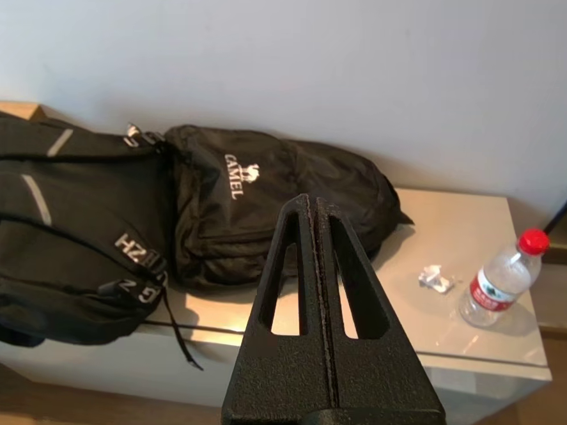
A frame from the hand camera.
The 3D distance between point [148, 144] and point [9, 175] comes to 223 millimeters.
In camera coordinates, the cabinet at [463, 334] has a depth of 629 millimeters.
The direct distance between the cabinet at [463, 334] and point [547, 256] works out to 470 millimeters.
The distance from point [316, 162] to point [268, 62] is 180 millimeters.
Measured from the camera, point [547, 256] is 951 millimeters away.
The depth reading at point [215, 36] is 628 millimeters.
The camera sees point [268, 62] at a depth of 650 millimeters.
